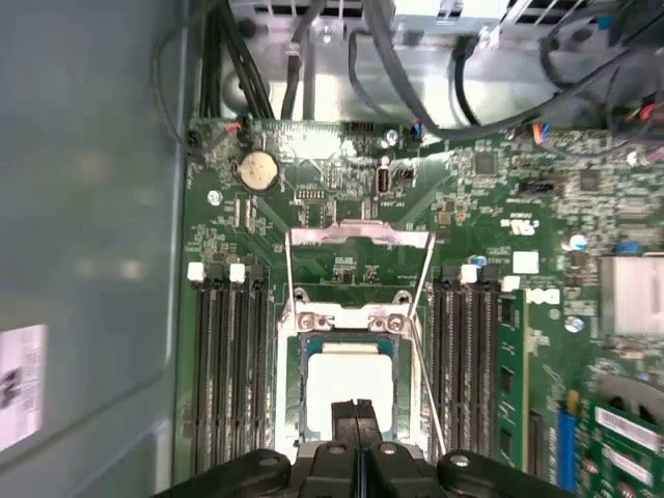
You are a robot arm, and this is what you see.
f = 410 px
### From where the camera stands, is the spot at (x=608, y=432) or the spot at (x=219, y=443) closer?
spot at (x=608, y=432)

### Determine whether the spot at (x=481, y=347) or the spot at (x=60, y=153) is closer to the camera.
spot at (x=60, y=153)

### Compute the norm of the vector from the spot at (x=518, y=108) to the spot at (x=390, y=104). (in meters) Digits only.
0.075

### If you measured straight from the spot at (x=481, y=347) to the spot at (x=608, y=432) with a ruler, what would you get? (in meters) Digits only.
0.064

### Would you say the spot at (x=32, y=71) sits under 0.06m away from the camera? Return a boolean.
false

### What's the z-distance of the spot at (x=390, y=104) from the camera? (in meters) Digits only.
0.239

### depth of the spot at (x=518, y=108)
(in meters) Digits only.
0.240

